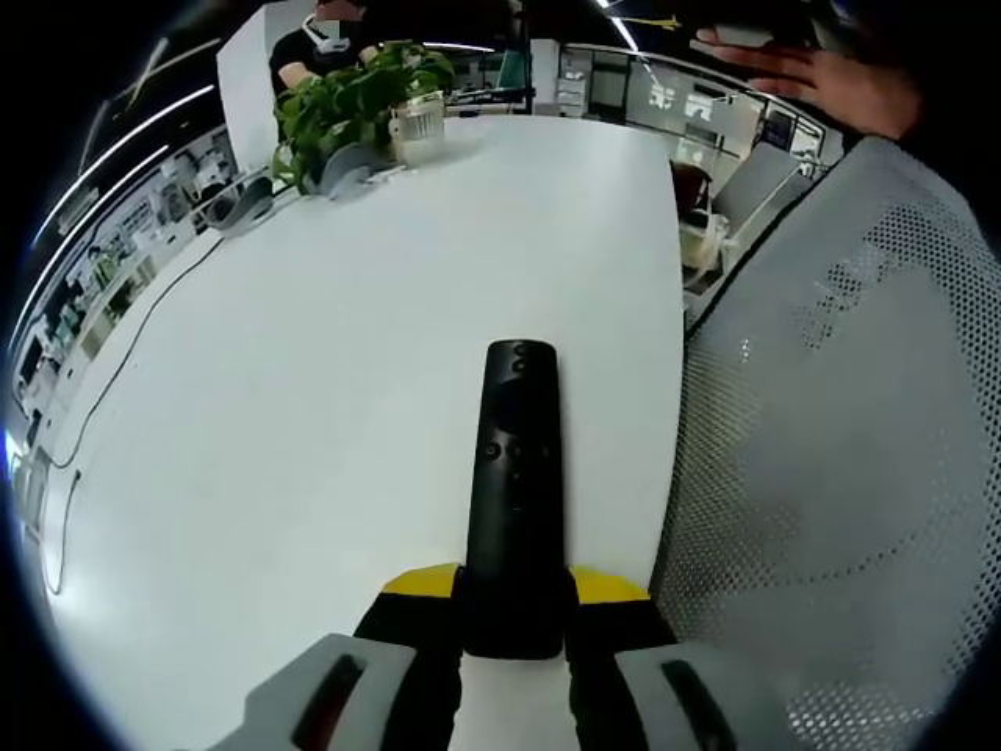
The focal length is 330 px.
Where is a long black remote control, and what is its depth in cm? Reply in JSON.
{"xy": [512, 579], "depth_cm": 9.9}
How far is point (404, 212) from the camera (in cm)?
32.3
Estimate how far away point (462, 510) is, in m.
0.137
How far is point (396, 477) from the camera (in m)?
0.145
